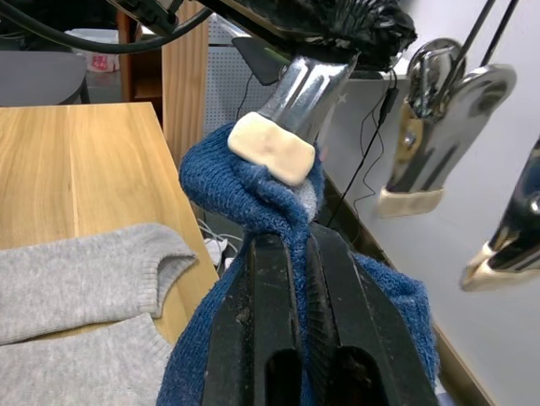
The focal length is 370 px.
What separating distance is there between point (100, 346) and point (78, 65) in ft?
3.348

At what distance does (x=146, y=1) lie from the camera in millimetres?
103

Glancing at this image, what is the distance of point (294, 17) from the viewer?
93 mm

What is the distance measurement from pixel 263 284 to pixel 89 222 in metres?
0.280

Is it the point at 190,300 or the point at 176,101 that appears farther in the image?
the point at 176,101

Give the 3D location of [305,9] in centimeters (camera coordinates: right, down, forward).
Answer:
(0.9, -5.0, 9.2)

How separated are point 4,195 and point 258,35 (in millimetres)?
315

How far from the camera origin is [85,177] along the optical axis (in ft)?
1.145

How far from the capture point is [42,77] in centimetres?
92.9

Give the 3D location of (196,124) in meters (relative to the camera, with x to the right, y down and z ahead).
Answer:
(-0.085, -0.091, 0.421)

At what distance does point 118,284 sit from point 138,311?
27mm

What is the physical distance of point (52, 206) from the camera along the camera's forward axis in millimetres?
313

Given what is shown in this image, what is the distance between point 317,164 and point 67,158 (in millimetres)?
340

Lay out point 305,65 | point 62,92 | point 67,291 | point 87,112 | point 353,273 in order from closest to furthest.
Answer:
1. point 353,273
2. point 305,65
3. point 67,291
4. point 87,112
5. point 62,92

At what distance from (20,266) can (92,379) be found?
104mm

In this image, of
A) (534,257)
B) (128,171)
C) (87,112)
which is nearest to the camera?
(534,257)

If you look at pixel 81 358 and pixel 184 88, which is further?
pixel 184 88

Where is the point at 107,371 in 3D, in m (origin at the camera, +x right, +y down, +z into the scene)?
(-0.096, 0.100, 0.213)

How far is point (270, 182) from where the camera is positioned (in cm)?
9.4

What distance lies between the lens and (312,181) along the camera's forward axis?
10.9 cm

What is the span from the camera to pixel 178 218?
1.080ft

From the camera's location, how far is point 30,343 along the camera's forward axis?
216 millimetres

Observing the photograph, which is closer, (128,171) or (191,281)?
(191,281)
